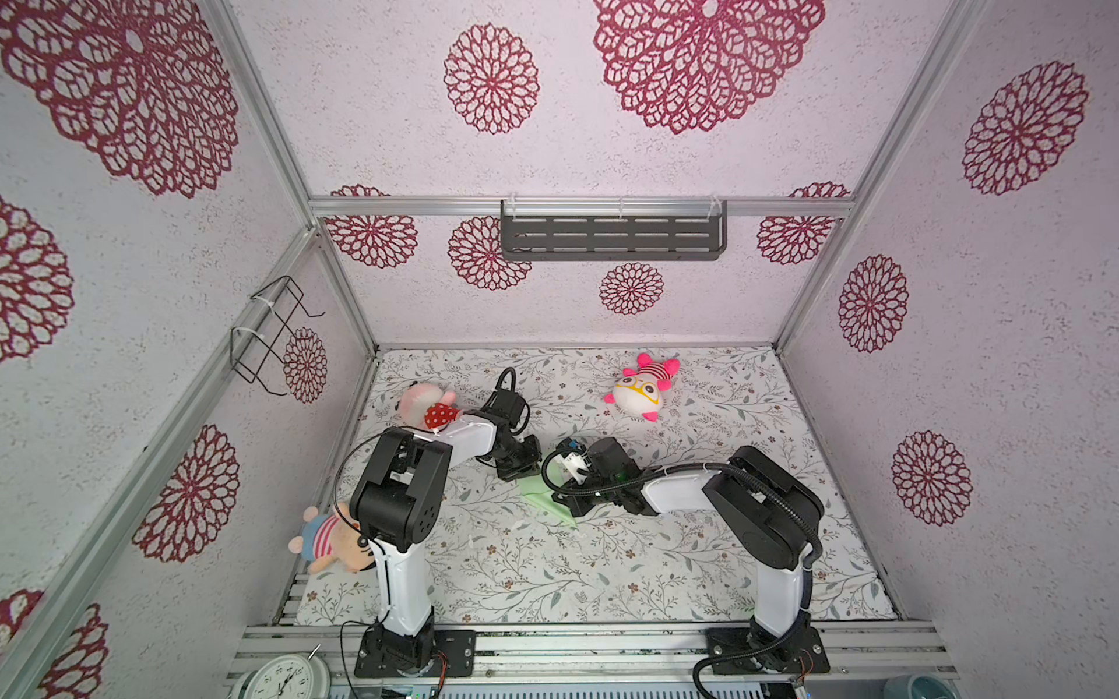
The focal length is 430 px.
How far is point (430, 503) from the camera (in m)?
0.535
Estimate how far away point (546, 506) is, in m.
0.923
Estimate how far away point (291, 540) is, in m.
0.819
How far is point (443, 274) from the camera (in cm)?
109.9
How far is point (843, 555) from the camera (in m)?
0.871
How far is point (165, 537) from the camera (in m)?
0.624
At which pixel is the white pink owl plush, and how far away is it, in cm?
(639, 393), 102.8 cm
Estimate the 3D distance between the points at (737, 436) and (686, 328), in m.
0.366
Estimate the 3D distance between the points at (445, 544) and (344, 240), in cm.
73.8
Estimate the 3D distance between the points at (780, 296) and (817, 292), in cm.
8.8
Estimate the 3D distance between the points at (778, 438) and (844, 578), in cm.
32.3
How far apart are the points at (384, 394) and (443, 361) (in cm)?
17.7
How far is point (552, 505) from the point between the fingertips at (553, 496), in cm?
2.2
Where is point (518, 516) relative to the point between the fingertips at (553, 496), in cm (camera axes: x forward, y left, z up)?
-1.9, 7.5, -3.8
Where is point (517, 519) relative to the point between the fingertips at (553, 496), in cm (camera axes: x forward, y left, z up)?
-2.6, 7.6, -4.3
